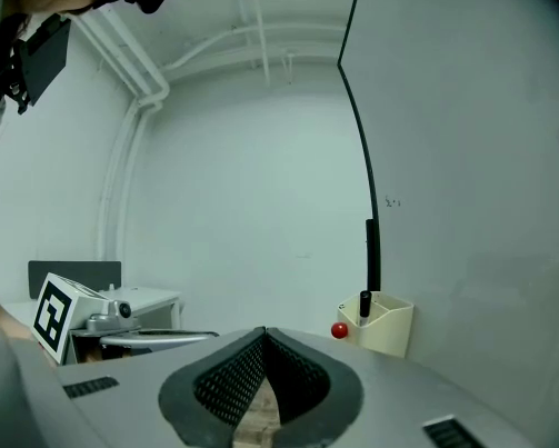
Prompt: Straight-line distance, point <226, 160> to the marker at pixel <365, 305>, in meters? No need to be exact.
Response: 1.67 meters

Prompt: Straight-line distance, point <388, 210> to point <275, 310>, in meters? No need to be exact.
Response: 1.30 meters

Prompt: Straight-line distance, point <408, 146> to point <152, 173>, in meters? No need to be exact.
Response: 2.20 meters

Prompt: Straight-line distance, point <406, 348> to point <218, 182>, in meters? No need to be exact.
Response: 1.67 meters

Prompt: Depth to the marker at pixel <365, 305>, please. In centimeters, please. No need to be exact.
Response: 22 centimeters

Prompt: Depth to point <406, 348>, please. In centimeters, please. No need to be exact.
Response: 21 centimeters

